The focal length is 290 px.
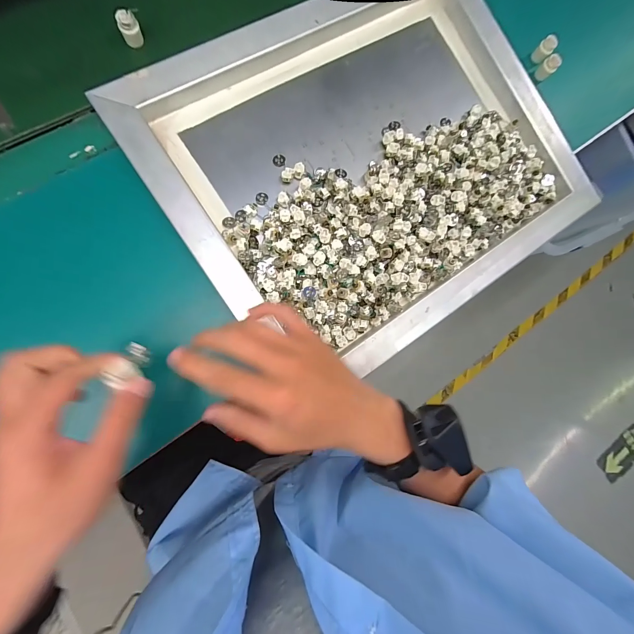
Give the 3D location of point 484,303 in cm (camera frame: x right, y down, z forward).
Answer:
(75.3, -6.3, 132.8)

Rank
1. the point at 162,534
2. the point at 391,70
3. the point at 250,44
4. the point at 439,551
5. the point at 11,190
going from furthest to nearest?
the point at 162,534
the point at 391,70
the point at 250,44
the point at 11,190
the point at 439,551

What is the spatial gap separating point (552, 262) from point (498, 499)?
1.40 meters

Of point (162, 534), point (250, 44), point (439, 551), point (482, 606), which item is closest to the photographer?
point (482, 606)

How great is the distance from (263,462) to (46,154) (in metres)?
0.49

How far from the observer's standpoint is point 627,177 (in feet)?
3.34

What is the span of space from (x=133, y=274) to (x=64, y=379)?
0.674 ft

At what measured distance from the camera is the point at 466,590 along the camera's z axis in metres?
0.19

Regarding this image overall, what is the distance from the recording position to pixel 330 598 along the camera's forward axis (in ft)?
0.58

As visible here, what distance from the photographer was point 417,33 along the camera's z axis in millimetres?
406

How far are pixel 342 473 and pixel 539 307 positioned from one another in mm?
1380

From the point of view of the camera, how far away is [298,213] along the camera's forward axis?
0.34 meters

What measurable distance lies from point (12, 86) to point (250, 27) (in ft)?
0.90

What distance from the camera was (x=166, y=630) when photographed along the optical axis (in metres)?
0.21

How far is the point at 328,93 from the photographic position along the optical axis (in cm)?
37.5

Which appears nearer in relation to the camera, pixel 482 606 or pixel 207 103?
pixel 482 606

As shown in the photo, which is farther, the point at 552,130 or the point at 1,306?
the point at 552,130

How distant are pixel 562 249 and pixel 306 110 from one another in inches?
34.74

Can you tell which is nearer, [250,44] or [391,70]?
[250,44]

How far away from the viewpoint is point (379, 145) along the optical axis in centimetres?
38.9

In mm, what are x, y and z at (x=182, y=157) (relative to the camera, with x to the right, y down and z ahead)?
(-155, -184, 341)

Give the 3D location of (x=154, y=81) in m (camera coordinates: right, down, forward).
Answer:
(-0.176, -0.255, 0.320)

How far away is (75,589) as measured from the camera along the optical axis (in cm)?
73.7
